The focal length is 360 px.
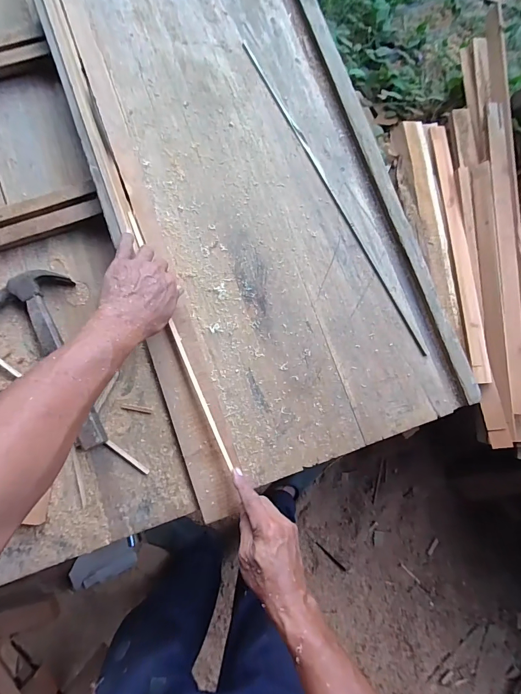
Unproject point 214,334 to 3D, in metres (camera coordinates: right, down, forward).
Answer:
(-0.069, -0.019, 0.534)

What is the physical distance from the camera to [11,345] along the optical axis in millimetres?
514

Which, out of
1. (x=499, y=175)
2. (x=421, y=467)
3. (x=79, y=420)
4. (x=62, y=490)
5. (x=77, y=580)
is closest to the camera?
(x=79, y=420)

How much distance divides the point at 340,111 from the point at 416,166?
31.8 cm

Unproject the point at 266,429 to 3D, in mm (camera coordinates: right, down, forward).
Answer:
(8, 120, 520)

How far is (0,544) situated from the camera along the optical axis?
0.836 feet

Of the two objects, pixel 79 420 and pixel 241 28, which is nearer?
pixel 79 420

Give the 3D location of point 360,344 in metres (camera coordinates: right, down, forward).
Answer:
(0.152, -0.004, 0.546)

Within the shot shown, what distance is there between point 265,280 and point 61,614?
3.458 ft

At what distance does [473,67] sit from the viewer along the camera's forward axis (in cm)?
93.3

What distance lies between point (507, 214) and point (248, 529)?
2.820 ft

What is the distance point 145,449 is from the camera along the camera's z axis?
50.6 cm

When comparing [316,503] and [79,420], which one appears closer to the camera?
[79,420]

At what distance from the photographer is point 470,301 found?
0.78m

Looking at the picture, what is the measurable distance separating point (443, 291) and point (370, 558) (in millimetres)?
913

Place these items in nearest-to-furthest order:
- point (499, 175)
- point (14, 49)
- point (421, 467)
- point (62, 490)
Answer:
point (62, 490) < point (14, 49) < point (499, 175) < point (421, 467)

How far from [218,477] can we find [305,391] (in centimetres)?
17.3

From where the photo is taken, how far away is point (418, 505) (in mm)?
1180

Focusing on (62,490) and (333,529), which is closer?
(62,490)

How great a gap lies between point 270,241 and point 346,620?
126.6 cm

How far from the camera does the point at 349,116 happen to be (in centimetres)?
61.6

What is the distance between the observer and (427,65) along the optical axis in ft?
3.64

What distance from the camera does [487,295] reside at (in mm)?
782
